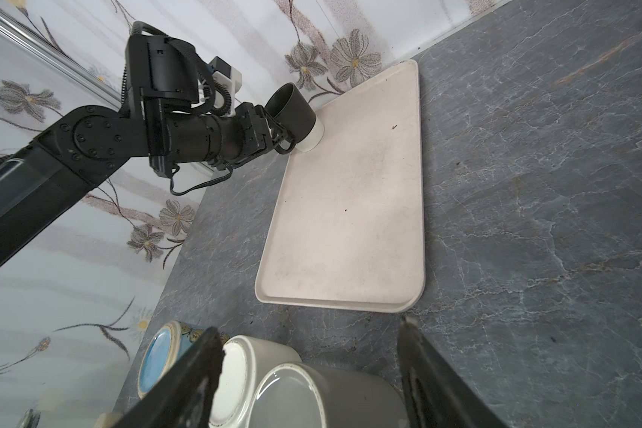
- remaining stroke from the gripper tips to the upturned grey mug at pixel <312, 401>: 2.8 centimetres
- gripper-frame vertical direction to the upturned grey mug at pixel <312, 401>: down
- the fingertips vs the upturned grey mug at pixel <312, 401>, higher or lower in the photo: higher
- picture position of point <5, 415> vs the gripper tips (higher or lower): lower
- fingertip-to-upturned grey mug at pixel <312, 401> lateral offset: 0.4 centimetres to the right
